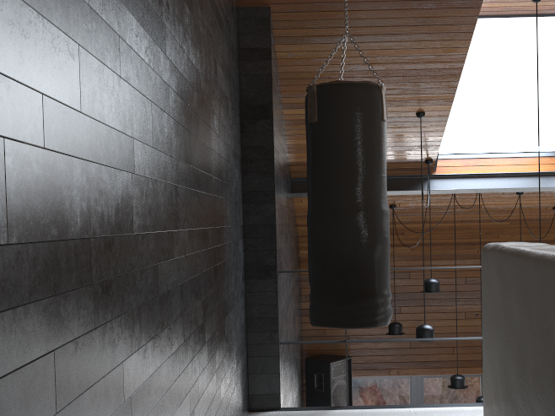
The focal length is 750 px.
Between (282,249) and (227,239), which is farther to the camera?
(282,249)

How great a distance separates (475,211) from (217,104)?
5.25 metres

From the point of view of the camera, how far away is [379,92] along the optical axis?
152 inches

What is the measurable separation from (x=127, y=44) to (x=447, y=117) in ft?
15.9

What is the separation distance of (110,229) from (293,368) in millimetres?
5415

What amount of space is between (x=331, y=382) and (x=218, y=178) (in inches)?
227

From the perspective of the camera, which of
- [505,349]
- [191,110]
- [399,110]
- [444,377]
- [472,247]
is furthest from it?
[444,377]

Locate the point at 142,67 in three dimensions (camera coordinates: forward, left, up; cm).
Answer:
(188, 33, 34)

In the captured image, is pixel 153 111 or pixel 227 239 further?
pixel 227 239

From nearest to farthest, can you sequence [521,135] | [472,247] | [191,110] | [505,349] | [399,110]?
[191,110], [505,349], [399,110], [521,135], [472,247]

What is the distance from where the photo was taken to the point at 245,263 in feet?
16.1

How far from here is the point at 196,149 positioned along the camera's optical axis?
2804mm

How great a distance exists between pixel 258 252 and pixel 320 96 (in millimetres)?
1403

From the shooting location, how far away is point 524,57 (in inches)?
256

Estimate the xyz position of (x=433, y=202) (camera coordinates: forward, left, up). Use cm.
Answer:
(792, -166, 6)

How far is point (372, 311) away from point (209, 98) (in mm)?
1368

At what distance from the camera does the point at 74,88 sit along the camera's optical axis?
132 cm

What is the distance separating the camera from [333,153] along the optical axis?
12.5 feet

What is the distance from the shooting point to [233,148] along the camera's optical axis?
430 centimetres

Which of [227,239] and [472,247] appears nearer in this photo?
[227,239]

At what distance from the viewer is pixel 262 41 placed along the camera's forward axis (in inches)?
194

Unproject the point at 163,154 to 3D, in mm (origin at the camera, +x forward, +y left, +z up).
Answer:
(2121, 318, 147)

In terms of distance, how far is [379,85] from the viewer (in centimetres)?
394
